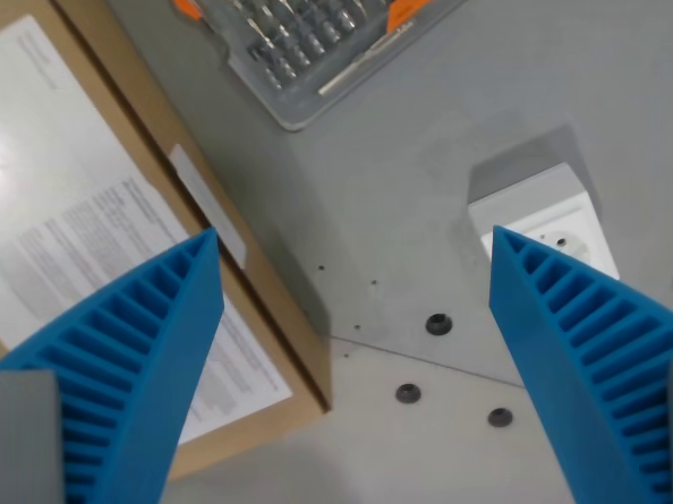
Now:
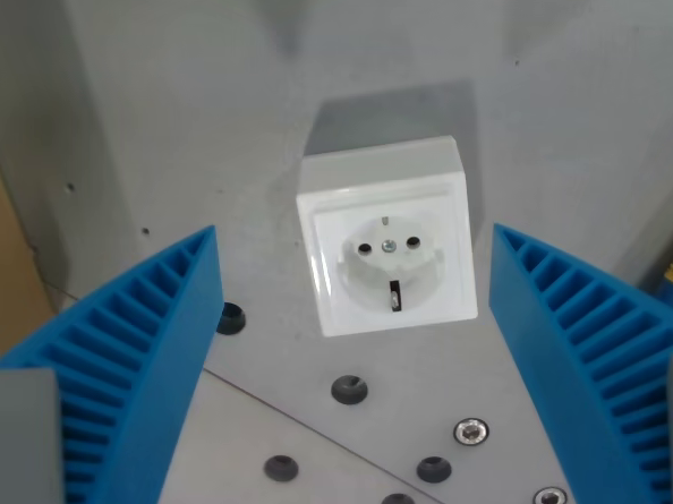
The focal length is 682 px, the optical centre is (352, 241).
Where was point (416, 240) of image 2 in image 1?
[563, 240]
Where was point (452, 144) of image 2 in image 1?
[568, 168]
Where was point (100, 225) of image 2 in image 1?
[344, 287]
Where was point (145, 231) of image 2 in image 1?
[374, 282]
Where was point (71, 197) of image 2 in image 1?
[323, 274]
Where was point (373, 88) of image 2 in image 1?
[503, 149]
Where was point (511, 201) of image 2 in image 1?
[617, 191]
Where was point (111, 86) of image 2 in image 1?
[335, 199]
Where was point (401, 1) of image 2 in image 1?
[509, 91]
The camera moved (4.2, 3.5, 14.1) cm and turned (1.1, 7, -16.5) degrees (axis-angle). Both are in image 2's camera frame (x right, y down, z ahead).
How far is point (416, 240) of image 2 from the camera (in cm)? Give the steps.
Same point in image 1: (563, 240)
Lens distortion: small
With the camera's turn undone = (563, 240) rotated by (-1.1, -7, 16.5) degrees = (466, 299)
Parallax in y = 299 - 240 = 59 px
Pixels from centre = 299 - 241 = 58 px
Depth = (focal length · move down - pixels from centre · move ahead) / parallax = (682 · 3.5 - 58 · 14.1) / 59 = (2387 - 817.8) / 59 = 1569.2 / 59 = 26.6 cm
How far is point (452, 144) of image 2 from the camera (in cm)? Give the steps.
Same point in image 1: (568, 168)
Lens distortion: small
With the camera's turn undone = (568, 168) rotated by (-1.1, -7, 16.5) degrees = (490, 234)
Parallax in y = 234 - 144 = 90 px
Pixels from centre = 234 - 241 = -7 px
Depth = (focal length · move down - pixels from centre · move ahead) / parallax = (682 · 3.5 - (-7) · 14.1) / 90 = (2387 - (-98.7)) / 90 = 2485.7 / 90 = 27.6 cm
